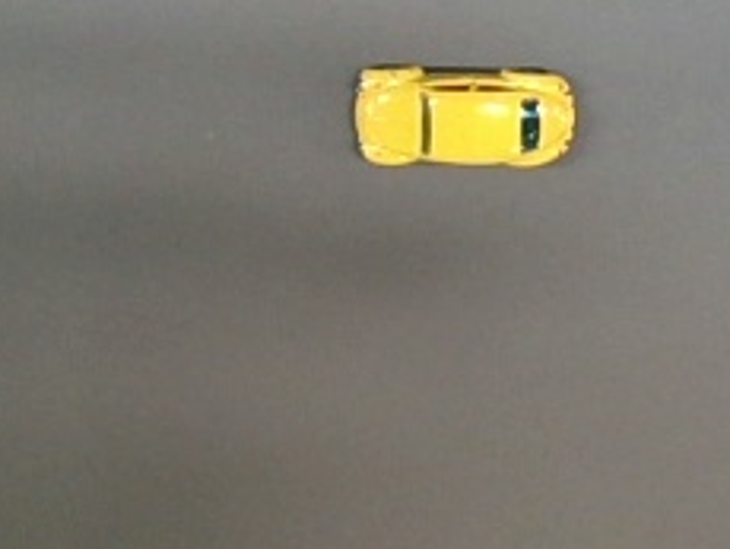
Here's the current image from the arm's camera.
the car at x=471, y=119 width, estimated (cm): 4.5
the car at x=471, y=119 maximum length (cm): 10.3
